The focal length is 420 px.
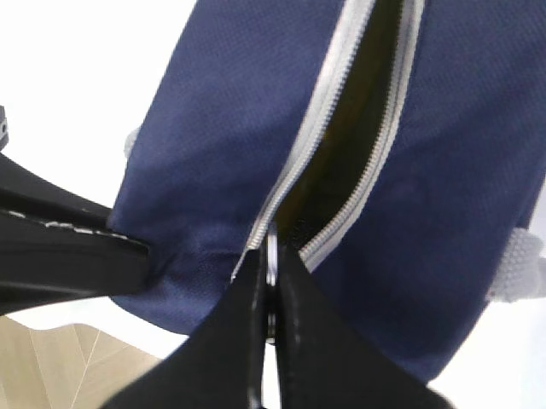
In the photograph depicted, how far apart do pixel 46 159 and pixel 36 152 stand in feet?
0.051

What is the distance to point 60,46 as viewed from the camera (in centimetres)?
43.0

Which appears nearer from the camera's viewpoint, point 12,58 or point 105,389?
point 12,58

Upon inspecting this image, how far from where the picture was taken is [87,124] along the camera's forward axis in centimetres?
40.8

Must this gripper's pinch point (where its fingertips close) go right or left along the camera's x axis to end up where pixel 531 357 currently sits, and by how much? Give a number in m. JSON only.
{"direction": "right", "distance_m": 0.179}

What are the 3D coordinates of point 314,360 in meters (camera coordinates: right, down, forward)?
(0.006, 0.028, 0.068)

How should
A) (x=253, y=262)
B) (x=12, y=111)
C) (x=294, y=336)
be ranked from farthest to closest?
(x=12, y=111)
(x=253, y=262)
(x=294, y=336)

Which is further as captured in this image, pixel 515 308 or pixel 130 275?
pixel 515 308

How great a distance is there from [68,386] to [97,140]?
108.5 centimetres

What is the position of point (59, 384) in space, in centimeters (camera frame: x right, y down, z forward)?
(-61.7, 56.1, 120.7)

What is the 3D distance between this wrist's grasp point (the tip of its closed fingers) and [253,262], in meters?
0.018

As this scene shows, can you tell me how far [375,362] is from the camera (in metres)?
0.068

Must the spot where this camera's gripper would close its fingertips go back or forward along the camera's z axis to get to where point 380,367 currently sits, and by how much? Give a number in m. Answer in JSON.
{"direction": "back", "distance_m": 0.055}

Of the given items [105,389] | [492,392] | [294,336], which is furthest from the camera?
[105,389]

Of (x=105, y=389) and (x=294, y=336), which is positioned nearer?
(x=294, y=336)

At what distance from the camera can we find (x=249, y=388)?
60mm

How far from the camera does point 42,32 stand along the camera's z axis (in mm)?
439

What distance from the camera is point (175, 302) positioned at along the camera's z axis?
0.155 m

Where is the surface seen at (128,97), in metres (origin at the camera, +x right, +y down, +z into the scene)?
(-0.139, -0.087, 0.400)

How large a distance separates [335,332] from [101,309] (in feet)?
1.143

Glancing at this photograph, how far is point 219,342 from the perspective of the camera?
0.074 metres

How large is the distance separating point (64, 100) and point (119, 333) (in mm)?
232

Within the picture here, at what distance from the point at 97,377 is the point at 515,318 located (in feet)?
3.884

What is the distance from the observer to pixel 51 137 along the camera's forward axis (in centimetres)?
41.7

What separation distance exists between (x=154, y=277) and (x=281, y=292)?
0.244 ft

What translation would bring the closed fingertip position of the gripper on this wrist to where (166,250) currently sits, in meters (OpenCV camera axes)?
(-0.038, -0.003, 0.030)

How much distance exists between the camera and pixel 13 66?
0.445 metres
